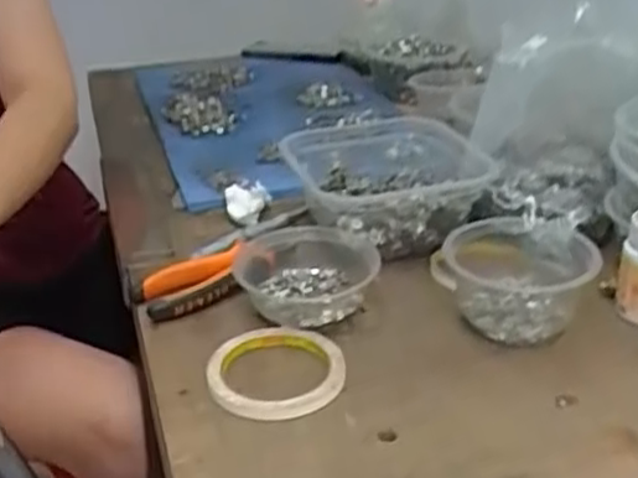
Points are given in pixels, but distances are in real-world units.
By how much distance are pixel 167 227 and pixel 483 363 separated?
361mm

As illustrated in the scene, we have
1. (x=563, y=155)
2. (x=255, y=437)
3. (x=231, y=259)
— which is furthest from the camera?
(x=563, y=155)

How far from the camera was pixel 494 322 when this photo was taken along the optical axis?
0.62 metres

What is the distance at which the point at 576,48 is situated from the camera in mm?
742

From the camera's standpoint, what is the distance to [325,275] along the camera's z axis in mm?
685

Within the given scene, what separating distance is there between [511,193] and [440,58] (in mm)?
408

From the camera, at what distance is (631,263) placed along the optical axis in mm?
623

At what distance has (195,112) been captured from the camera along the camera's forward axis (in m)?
1.09

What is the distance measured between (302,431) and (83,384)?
0.988ft

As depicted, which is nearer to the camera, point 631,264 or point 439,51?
point 631,264

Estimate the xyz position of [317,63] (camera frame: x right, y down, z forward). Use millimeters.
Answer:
(-2, -275, 1290)

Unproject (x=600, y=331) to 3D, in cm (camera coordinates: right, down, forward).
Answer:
(21.5, 7.1, 62.3)

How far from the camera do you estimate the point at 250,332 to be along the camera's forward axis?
619 mm

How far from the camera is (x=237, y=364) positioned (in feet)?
1.97

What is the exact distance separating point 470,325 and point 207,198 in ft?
1.05

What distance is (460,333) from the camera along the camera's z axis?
24.78 inches

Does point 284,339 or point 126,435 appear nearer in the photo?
point 284,339

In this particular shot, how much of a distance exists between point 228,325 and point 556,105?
1.214ft

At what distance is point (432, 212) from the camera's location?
2.334 feet

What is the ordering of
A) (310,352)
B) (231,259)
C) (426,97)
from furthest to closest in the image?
(426,97) > (231,259) > (310,352)

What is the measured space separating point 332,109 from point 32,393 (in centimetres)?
54.0

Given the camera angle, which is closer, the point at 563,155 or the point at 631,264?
the point at 631,264

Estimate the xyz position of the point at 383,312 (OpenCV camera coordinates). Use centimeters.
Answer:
(5.2, 5.9, 65.8)
